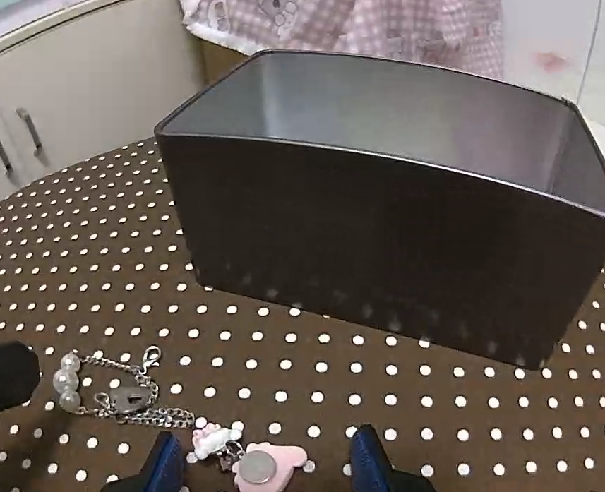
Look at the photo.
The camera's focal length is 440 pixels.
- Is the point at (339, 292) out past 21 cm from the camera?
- no
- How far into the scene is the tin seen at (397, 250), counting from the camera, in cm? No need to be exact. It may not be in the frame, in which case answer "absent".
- 13 cm from the camera.
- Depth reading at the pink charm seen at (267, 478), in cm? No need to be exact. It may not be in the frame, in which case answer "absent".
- Approximately 11 cm.
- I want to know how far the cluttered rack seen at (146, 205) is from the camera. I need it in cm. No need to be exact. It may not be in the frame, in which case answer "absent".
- absent
